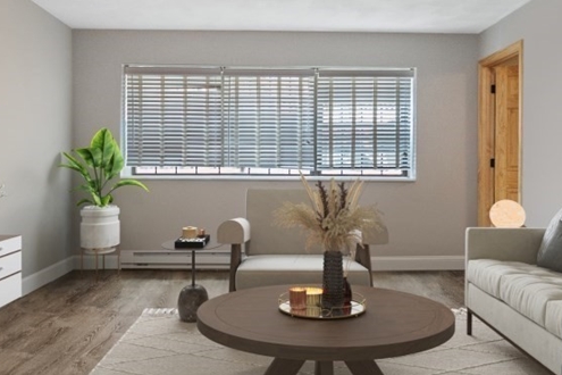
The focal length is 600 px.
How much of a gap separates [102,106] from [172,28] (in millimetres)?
1111

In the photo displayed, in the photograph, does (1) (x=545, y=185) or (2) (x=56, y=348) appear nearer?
(2) (x=56, y=348)

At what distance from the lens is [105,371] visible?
10.9 ft

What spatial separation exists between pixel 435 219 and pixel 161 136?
310 cm

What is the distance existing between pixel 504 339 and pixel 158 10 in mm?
4055

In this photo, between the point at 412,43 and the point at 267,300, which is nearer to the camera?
the point at 267,300

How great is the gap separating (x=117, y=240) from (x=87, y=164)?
0.83 metres

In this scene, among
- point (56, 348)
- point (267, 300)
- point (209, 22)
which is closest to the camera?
point (267, 300)

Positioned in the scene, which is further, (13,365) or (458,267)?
(458,267)

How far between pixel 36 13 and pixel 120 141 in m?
1.60

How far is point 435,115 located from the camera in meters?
6.49

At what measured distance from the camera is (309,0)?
519 cm

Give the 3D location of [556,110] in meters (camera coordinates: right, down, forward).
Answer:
(2.17, -0.61, 4.71)

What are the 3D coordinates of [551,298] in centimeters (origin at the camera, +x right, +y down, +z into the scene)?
(131, 53, 292)

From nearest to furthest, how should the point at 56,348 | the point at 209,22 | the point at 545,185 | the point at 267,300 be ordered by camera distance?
the point at 267,300
the point at 56,348
the point at 545,185
the point at 209,22

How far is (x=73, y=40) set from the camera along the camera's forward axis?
251 inches

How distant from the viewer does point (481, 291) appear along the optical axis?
150 inches

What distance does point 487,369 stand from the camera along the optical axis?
3321 millimetres

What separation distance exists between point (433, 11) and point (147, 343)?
152 inches

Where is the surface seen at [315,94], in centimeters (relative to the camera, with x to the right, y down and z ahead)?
(37, -101, 653)

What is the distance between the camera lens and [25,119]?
204 inches

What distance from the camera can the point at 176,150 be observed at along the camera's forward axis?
654cm

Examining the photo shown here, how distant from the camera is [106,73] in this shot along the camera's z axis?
642 centimetres
